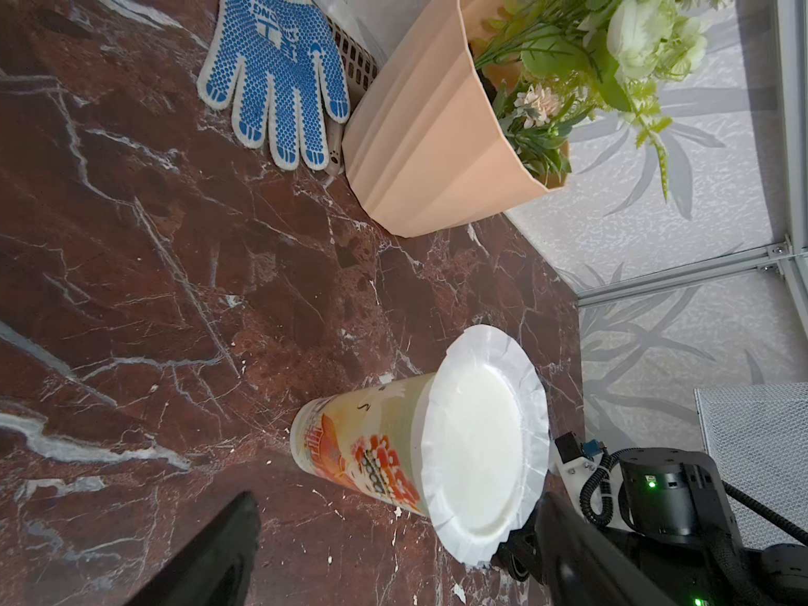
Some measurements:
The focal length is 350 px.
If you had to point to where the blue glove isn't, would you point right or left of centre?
right
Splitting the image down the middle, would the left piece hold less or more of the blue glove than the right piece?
more
